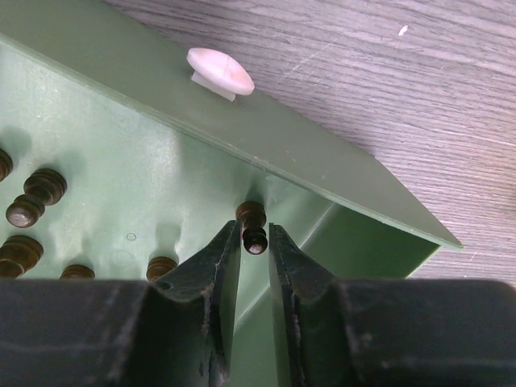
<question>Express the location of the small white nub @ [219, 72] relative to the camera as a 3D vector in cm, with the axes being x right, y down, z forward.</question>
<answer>(-1.1, -3.4, 8.9)</answer>
